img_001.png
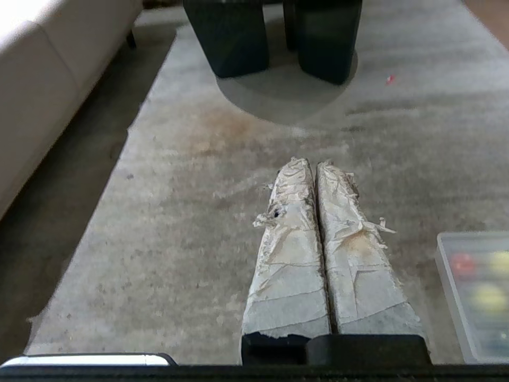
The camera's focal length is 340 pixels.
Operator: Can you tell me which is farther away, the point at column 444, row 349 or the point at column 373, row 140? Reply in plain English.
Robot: Of the two, the point at column 444, row 349 and the point at column 373, row 140, the farther is the point at column 373, row 140.
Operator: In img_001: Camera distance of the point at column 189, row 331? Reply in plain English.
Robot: The depth at the point at column 189, row 331 is 0.771 m.
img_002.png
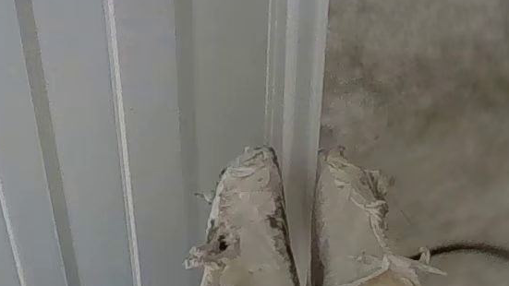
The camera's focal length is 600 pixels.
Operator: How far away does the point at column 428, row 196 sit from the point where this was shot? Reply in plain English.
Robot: The depth of the point at column 428, row 196 is 0.586 m.
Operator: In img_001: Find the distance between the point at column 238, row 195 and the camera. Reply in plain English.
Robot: The estimated depth of the point at column 238, row 195 from the camera is 1.019 m.
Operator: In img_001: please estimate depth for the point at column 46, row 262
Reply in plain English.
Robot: The z-distance from the camera to the point at column 46, row 262 is 0.970 m.
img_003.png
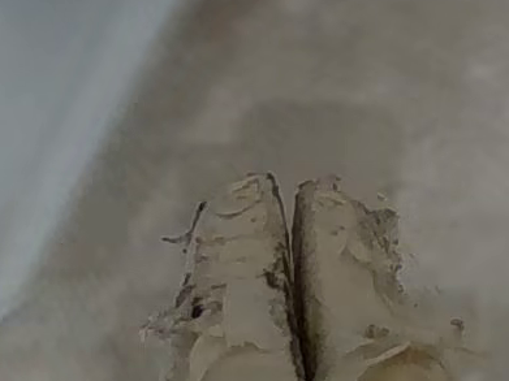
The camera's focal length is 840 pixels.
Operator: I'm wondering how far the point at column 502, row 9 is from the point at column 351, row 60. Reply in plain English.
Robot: The actual distance between the point at column 351, row 60 and the point at column 502, row 9 is close to 0.044 m.
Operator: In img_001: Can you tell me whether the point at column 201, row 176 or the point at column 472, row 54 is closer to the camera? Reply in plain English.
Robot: Depth-wise, of the point at column 201, row 176 and the point at column 472, row 54, the nearer is the point at column 201, row 176.
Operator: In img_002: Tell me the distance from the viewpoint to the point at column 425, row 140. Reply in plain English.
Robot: The depth of the point at column 425, row 140 is 0.579 m.
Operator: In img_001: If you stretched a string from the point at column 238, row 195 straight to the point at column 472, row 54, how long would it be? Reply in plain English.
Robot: The 3D distance between the point at column 238, row 195 and the point at column 472, row 54 comes to 1.167 m.
